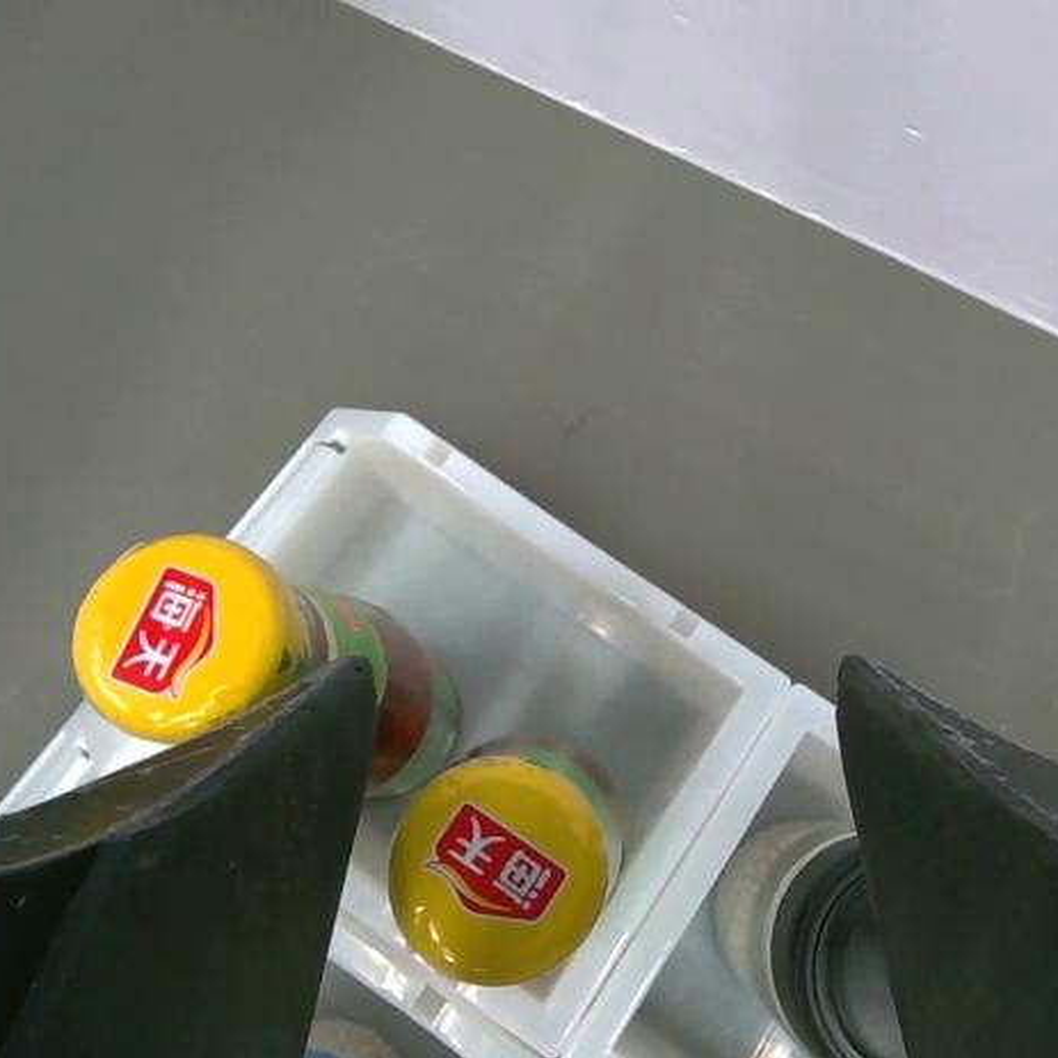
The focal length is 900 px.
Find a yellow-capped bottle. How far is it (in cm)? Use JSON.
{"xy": [508, 846], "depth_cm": 18.1}
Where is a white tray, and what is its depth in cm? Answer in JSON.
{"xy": [565, 645], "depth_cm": 33.0}
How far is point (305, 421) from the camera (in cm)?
34.8
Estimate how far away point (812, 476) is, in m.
0.359
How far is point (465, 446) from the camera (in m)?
0.351
